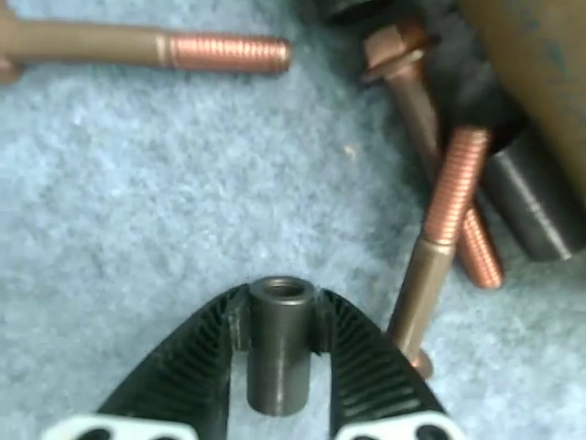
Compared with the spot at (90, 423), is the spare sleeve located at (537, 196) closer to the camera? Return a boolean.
false
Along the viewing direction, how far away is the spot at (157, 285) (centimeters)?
It's 11.4 centimeters away.
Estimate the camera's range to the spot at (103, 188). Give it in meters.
Maybe 0.106 meters.
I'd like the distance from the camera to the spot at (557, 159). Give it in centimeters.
Depth: 10.3 centimeters.
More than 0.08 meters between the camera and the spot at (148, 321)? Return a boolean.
true
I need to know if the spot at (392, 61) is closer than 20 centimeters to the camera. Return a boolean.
true
